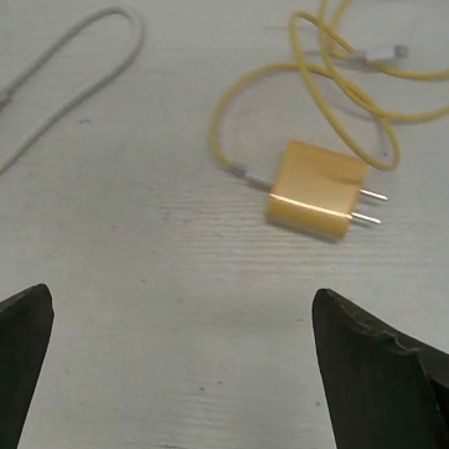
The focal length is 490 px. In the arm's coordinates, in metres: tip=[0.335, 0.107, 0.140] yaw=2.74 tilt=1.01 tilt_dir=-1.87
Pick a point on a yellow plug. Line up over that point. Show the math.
Yellow plug: pixel (315, 194)
Spot straight below the gripper: (225, 302)
Offset right in the image ≈ 0.049 m
Offset up in the image ≈ 0.053 m
Image right, in the arm's axes = (cos(yaw), sin(yaw)) = (cos(2.74), sin(2.74)) = (-0.920, 0.391)
Image up, in the arm's axes = (-sin(yaw), cos(yaw)) = (-0.391, -0.920)
Move = offset right × image right + offset up × image up = 0.049 × (-0.920, 0.391) + 0.053 × (-0.391, -0.920) = (-0.066, -0.030) m
New position = tip + move = (0.335, 0.107) + (-0.066, -0.030) = (0.269, 0.077) m
Distance to move = √((-0.066)² + (-0.030)²) = 0.072 m
Lined up before the move (within 0.02 m)? 0.072 ≥ 0.02, so no
